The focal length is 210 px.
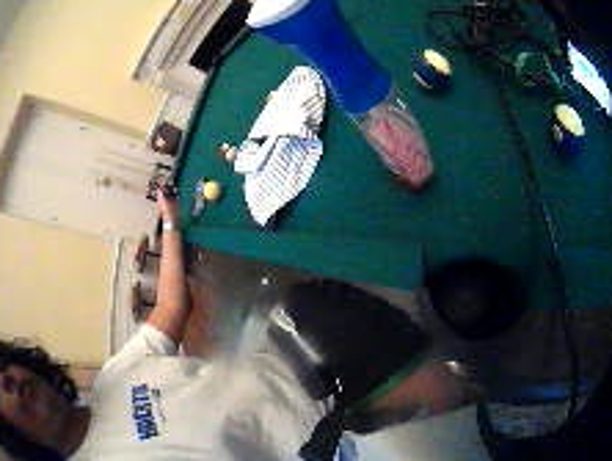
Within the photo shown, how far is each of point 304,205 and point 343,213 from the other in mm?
83

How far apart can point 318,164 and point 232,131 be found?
43.6 cm

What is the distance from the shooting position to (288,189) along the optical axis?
39.5cm

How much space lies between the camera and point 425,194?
261 millimetres

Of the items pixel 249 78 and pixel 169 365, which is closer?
pixel 169 365

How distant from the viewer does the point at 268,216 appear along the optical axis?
0.40 m

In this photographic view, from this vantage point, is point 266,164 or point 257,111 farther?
point 257,111

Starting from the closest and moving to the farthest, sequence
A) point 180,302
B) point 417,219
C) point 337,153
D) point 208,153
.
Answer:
point 417,219 < point 337,153 < point 180,302 < point 208,153

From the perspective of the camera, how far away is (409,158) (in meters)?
0.21

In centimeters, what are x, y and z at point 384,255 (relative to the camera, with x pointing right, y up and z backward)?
(8.9, -2.8, -23.7)

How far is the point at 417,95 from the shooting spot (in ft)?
0.94

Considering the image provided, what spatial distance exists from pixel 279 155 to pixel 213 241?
0.27 m

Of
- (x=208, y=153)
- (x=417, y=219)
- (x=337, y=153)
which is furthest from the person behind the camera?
(x=208, y=153)

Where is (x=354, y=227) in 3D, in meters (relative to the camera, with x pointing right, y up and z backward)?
(0.072, 0.004, -0.318)

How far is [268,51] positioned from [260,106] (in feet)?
1.06

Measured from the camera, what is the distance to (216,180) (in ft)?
2.12

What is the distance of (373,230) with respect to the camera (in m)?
0.30

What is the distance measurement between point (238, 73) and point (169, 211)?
699 millimetres

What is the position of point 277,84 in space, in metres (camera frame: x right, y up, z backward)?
(-0.072, 0.427, -0.541)

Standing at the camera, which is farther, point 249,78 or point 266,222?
point 249,78

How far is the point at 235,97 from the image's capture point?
2.377ft

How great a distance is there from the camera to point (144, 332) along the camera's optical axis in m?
0.42

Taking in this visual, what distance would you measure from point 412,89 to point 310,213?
0.27m
